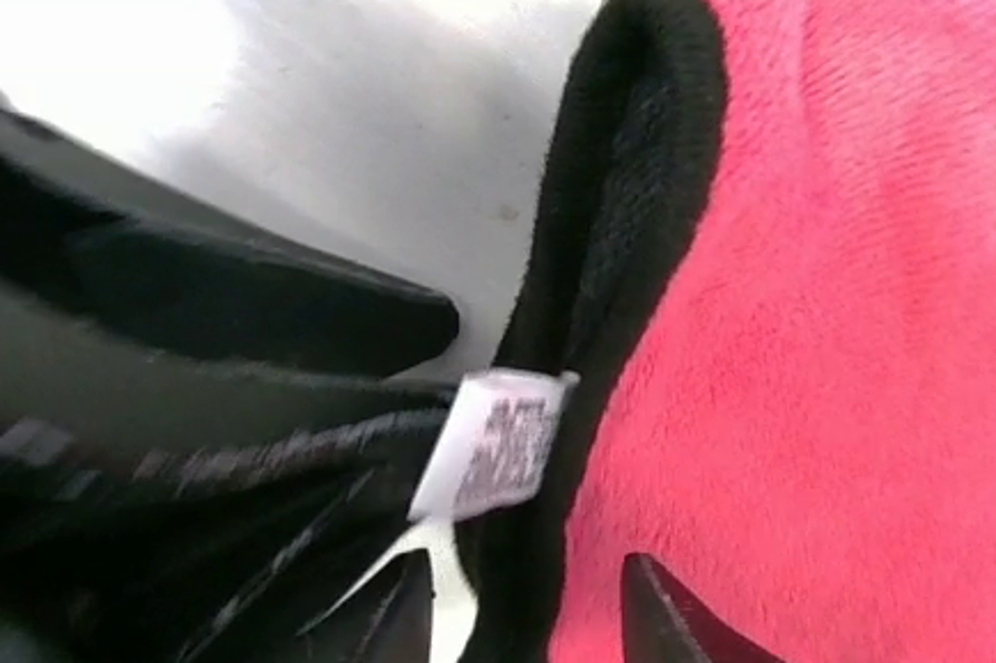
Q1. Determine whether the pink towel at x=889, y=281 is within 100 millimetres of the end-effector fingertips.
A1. yes

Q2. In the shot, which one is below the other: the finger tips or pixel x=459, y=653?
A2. pixel x=459, y=653

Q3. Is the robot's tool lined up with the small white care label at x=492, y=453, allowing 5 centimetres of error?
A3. yes

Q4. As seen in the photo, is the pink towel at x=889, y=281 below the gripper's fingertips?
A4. no

